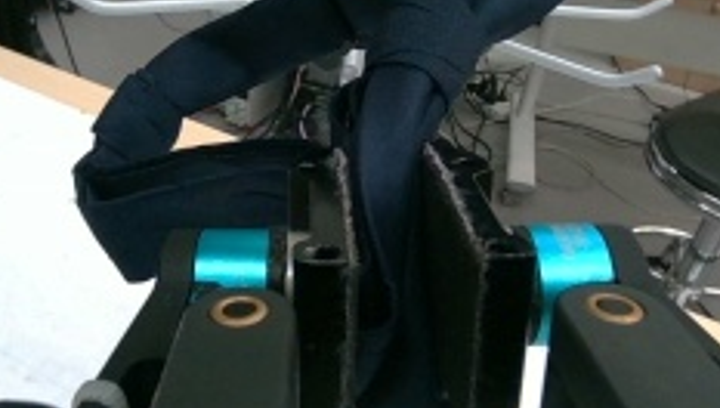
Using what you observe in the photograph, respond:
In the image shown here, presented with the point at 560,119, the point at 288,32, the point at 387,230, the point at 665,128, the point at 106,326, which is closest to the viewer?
the point at 387,230

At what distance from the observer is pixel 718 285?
1.54 meters

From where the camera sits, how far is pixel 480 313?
82 millimetres

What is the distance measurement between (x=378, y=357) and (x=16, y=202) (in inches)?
15.63

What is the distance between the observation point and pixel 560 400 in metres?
0.07

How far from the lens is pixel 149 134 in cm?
17.5

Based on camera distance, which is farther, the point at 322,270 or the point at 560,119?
the point at 560,119

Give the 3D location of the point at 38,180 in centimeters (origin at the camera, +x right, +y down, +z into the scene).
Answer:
(-22.3, -1.6, 45.2)

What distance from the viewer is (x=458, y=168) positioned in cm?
10.3

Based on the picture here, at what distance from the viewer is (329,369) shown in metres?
0.08

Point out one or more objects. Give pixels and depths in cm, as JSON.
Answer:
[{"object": "dark cloth", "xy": [403, 41], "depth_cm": 11.4}]

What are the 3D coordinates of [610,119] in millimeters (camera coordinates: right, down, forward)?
(810, -279, 2233)

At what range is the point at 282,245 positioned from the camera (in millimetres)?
85

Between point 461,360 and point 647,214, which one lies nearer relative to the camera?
point 461,360

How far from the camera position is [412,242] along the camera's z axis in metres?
0.11

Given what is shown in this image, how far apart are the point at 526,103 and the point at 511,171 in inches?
12.34

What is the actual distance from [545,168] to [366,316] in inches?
74.38
